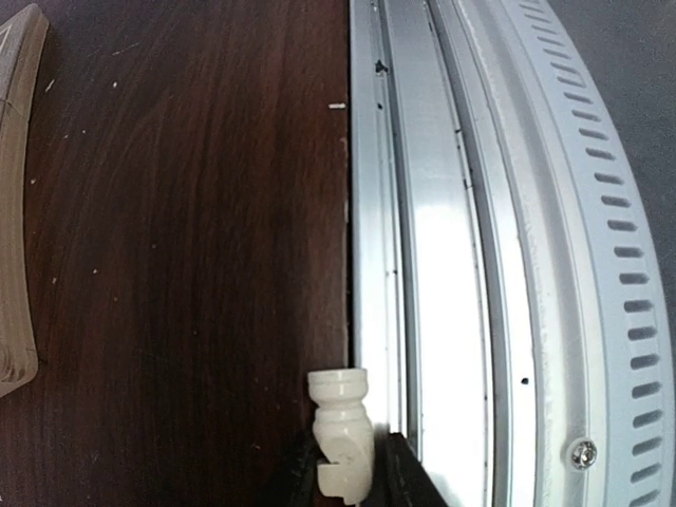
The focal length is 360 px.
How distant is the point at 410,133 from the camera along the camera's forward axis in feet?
0.420

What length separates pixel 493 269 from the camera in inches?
4.40

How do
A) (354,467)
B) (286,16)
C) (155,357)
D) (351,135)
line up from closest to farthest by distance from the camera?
(354,467) < (155,357) < (351,135) < (286,16)

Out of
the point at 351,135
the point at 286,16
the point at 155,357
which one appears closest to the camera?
the point at 155,357

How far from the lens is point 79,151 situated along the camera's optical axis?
0.129 metres

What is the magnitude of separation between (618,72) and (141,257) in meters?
0.258

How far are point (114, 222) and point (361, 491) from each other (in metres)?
0.127

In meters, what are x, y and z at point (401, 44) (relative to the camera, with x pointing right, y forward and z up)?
(0.026, 0.145, 0.103)

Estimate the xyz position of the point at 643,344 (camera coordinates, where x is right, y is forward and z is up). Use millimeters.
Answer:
(112, 100, -30)

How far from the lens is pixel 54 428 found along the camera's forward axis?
0.094m

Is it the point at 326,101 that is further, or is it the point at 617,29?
the point at 617,29

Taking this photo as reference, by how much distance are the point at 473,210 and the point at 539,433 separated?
0.258 feet

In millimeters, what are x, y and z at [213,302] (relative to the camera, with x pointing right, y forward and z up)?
(-43, 109, -12)

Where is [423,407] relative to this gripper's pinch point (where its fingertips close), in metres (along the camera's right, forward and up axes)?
(0.022, 0.007, 0.010)

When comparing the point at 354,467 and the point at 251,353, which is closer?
the point at 354,467

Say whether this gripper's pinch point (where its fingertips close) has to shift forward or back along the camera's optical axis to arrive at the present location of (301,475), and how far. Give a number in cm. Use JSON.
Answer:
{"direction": "back", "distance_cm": 2.2}

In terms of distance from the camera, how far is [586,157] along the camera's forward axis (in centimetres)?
12.4

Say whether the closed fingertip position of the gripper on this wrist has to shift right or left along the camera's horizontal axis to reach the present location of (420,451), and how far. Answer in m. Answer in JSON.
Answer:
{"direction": "right", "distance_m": 0.021}

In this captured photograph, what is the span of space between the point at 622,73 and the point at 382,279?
193 mm

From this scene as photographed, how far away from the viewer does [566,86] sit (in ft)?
0.449

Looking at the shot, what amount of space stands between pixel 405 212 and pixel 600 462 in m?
0.114

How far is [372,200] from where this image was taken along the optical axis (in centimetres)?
12.0

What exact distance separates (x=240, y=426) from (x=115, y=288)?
0.066m

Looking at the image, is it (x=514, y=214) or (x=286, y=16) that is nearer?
(x=514, y=214)

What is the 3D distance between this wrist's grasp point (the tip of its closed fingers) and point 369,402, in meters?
0.015

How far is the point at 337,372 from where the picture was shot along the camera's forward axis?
3.45 inches

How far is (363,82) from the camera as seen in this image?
137 millimetres
